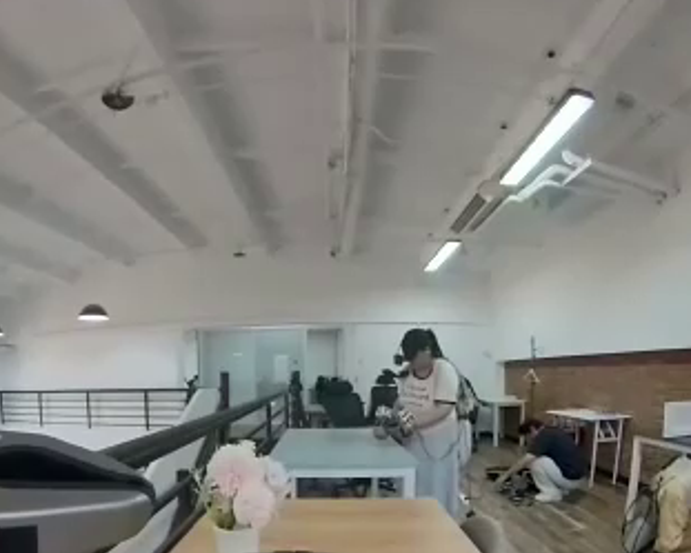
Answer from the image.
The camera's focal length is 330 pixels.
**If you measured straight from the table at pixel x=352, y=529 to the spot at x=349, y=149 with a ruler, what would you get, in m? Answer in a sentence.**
The distance of the table at pixel x=352, y=529 from the spot at x=349, y=149 is about 3.17m.

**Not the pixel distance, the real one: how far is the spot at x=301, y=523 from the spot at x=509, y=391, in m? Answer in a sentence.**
The spot at x=301, y=523 and the spot at x=509, y=391 are 5.43m apart.

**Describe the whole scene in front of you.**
You are in a bright, open room with a white beamed ceiling, strip lights and a dark metal railing on the left. A person stands by a table in the middle holding some equipment, while another crouches on the wooden floor to the right. Close to you is a wooden tabletop with a white pot of pale flowers.

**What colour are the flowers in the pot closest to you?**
Pale pink

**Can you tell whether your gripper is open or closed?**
No, the jaws aren't clearly visible.

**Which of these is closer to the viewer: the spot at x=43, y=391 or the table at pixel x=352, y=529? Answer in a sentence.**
Of the two, the spot at x=43, y=391 and the table at pixel x=352, y=529, the one nearest the camera is the table at pixel x=352, y=529.

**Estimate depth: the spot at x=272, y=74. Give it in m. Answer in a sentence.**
The spot at x=272, y=74 is at a depth of 2.65m.

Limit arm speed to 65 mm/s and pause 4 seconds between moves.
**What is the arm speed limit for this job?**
65 mm/s

